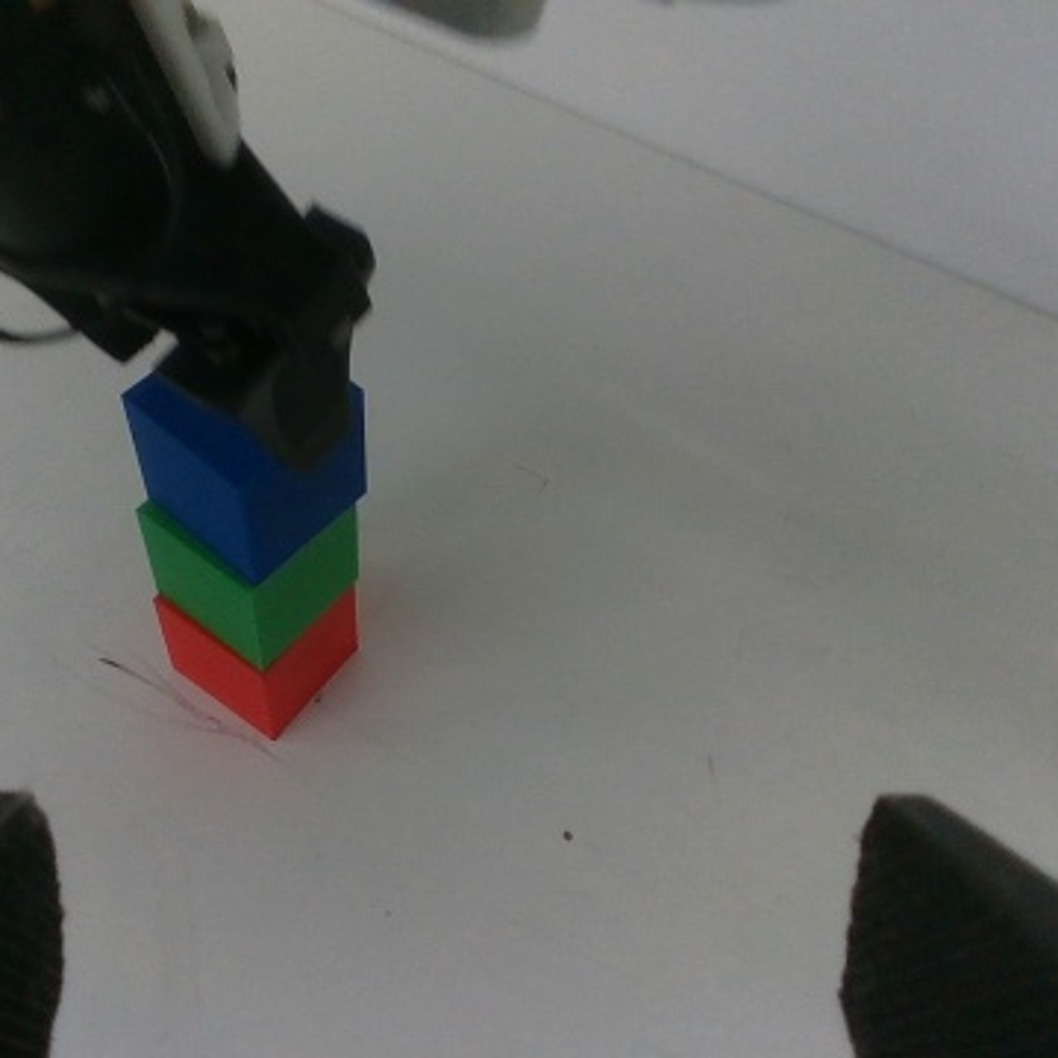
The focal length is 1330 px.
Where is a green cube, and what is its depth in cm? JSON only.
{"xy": [257, 615], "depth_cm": 41.6}
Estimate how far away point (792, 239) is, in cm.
64.4
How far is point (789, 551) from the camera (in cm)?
54.2
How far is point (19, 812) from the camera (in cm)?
11.0
